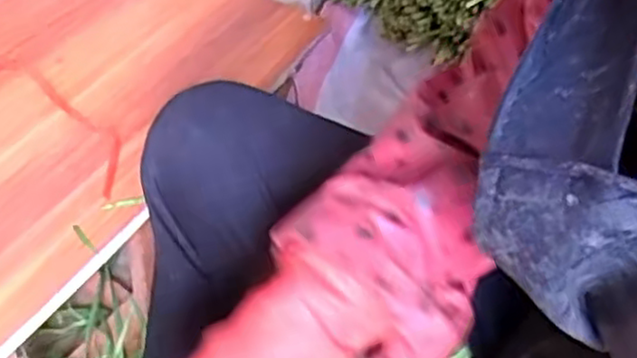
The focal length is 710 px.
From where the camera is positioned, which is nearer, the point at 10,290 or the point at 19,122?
the point at 10,290

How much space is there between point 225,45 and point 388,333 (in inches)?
20.23

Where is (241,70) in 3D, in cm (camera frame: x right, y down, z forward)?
(-8.4, -11.6, 75.9)

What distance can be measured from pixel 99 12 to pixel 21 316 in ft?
1.374

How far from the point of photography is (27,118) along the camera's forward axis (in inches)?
26.42

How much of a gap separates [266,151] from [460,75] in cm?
13.6

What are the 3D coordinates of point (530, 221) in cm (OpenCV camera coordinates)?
(7.1, 1.4, 25.4)

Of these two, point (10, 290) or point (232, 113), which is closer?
point (232, 113)

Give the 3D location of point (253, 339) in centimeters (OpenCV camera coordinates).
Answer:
(-2.9, 6.9, 31.0)

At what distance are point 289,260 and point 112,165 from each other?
365 millimetres

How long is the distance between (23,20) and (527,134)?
27.03 inches

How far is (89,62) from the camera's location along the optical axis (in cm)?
73.8

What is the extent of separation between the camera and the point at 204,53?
30.27 inches

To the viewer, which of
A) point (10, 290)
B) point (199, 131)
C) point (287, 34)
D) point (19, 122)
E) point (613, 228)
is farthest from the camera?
point (287, 34)

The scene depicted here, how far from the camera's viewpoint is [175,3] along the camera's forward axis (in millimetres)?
832

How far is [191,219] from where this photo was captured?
48.4 centimetres

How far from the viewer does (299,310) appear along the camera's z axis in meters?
0.313

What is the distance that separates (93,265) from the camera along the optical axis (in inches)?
22.50

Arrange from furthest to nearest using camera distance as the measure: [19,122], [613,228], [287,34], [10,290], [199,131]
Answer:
[287,34] → [19,122] → [10,290] → [199,131] → [613,228]

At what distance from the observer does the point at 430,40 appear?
812mm

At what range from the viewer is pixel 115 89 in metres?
0.719

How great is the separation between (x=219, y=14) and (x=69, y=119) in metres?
0.241

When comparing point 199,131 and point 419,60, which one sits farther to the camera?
point 419,60
